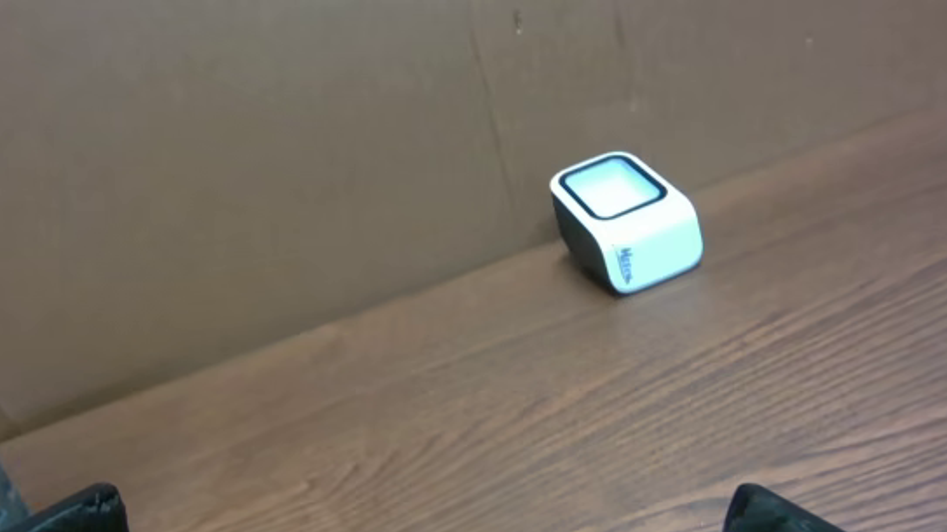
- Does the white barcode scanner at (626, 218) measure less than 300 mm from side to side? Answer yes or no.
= yes
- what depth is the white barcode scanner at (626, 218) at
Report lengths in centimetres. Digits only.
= 48.1
